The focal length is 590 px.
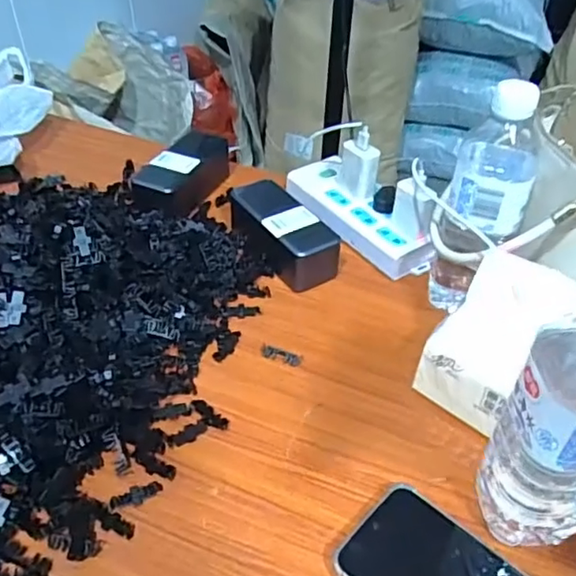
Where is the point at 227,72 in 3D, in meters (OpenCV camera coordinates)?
(-0.172, -0.614, 1.691)

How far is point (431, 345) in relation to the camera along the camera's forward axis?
17.94 inches

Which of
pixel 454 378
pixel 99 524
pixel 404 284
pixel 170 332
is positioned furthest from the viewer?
pixel 404 284

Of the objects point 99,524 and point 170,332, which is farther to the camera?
point 170,332

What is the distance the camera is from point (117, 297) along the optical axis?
0.502m

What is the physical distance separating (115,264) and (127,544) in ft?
0.748

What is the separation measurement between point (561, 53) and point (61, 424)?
2.003 meters

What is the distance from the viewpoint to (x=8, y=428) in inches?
15.80

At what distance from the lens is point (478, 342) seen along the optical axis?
440mm

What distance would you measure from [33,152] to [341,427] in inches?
21.31

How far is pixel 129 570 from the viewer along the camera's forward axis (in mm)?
376

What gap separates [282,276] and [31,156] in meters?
0.385

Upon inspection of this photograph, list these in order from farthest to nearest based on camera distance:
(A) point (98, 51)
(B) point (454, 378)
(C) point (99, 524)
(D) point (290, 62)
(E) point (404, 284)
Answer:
1. (D) point (290, 62)
2. (A) point (98, 51)
3. (E) point (404, 284)
4. (B) point (454, 378)
5. (C) point (99, 524)

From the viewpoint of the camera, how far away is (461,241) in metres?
0.511

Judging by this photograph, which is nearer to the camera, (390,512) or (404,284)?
(390,512)

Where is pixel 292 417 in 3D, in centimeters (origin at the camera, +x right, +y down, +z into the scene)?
(0.3, 10.3, 46.8)

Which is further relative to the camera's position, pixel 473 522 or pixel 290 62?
pixel 290 62

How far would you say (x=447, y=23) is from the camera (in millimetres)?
1575

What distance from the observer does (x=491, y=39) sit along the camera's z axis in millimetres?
1566

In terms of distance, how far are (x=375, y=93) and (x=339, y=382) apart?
47.48 inches

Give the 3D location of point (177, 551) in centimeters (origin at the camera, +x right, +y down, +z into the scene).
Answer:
(-7.2, 17.3, 38.7)

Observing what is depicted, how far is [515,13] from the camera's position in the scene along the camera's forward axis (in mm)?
1494

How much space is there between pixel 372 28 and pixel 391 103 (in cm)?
21.3
